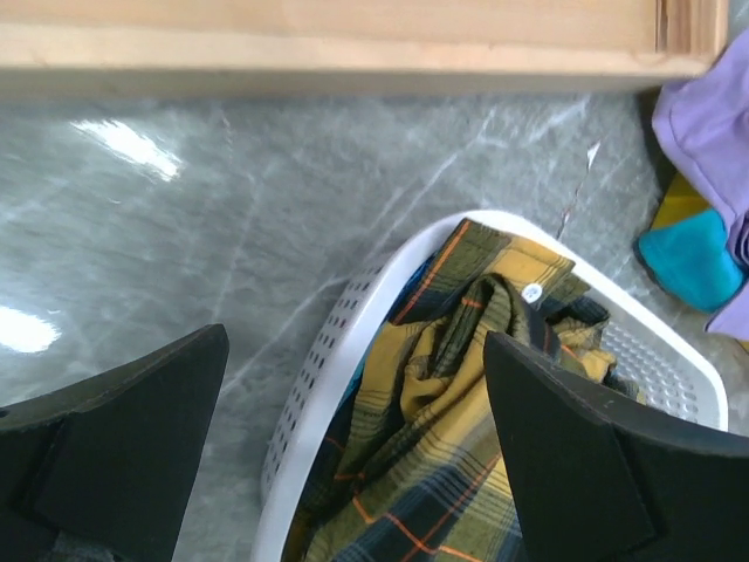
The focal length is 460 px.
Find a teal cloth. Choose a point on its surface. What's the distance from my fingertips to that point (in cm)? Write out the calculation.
Where the fingertips would meet: at (354, 338), depth ≈ 14.9 cm
Teal cloth: at (687, 256), depth ≈ 37.9 cm
Ahead = object depth - fingertip depth = 37.9 - 14.9 = 23.0 cm
Right of the fingertips ≈ 26.9 cm
Down from the fingertips ≈ -4.0 cm
Straight-line distance = sqrt(ahead^2 + right^2 + down^2) = sqrt(23.0^2 + 26.9^2 + (-4.0)^2) = 35.6 cm
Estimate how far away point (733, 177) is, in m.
0.359
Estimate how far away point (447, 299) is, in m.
0.212
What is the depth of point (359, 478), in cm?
21.7
